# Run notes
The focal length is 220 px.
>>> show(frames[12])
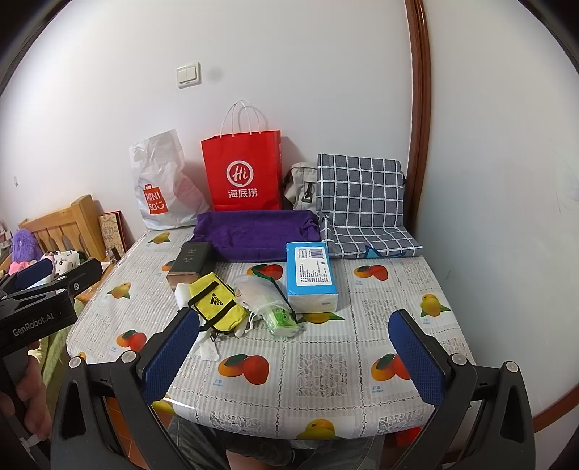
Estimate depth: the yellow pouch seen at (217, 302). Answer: 0.367m
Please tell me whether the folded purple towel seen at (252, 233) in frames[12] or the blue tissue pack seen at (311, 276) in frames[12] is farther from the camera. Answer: The folded purple towel
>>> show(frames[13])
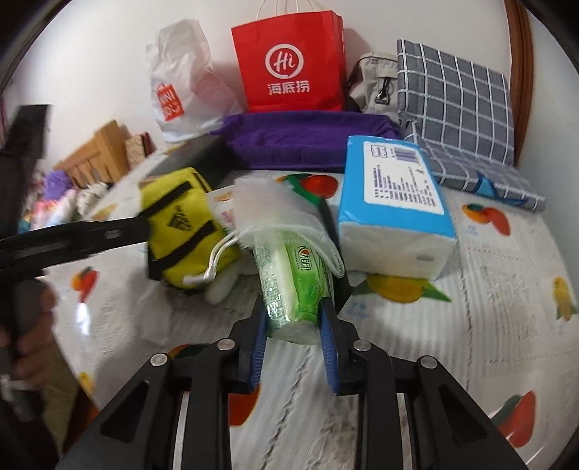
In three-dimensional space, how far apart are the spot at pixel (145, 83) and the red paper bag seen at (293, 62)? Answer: 0.628m
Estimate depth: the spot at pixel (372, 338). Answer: 0.140m
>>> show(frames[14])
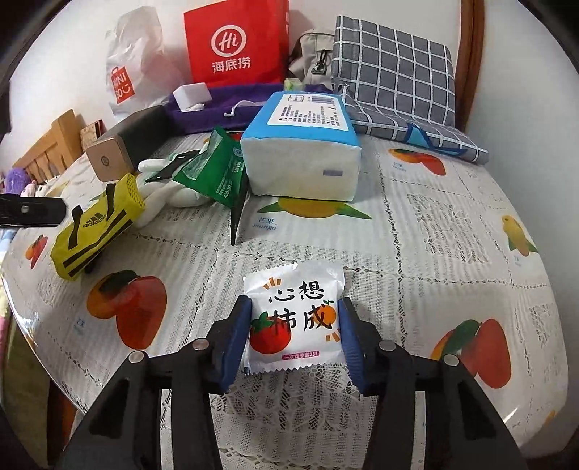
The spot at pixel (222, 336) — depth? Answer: 0.082m
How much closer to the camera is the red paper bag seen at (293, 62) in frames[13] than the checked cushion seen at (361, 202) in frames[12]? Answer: 0.269m
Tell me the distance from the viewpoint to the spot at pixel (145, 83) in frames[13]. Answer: 0.529m
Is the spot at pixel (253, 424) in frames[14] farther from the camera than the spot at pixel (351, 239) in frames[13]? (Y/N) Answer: N
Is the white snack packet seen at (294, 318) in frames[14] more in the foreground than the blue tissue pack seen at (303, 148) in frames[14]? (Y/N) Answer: Y
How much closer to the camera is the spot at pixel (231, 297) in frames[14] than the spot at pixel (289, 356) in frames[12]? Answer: 0.207m
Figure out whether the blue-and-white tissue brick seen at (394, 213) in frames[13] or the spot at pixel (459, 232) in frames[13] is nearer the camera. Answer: The blue-and-white tissue brick seen at (394, 213) in frames[13]
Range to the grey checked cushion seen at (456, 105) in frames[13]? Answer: 0.263m
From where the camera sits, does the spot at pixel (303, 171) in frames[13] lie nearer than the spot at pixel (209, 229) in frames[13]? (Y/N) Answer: N
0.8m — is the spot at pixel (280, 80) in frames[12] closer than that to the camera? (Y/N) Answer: Y
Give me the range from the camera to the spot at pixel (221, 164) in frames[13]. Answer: 0.295m
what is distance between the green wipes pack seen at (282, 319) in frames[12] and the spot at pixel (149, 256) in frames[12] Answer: 0.476m
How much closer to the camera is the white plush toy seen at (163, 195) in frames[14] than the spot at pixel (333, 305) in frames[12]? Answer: 0.235m
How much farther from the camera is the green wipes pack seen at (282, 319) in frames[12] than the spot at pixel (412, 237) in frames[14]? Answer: 0.188m
